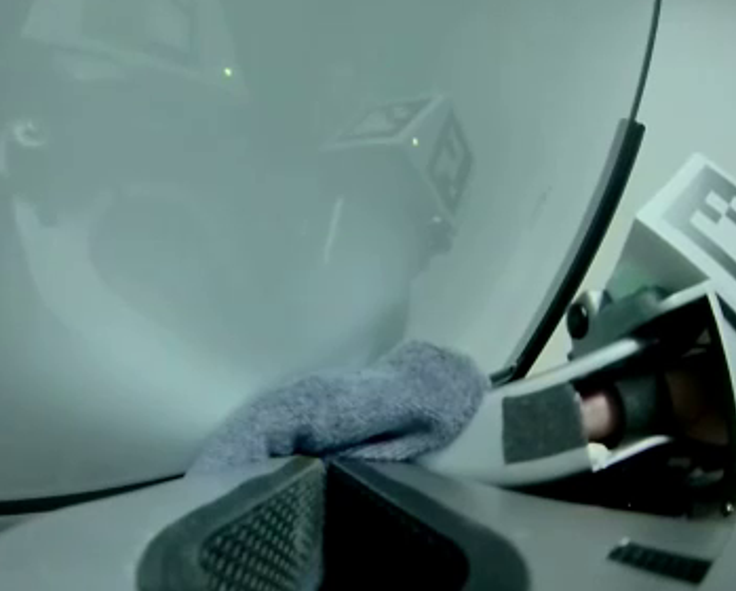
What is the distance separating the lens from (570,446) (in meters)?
0.081

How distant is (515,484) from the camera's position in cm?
8.3

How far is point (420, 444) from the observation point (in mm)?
111

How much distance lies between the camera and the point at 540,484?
0.081 meters

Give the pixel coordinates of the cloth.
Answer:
(351, 410)
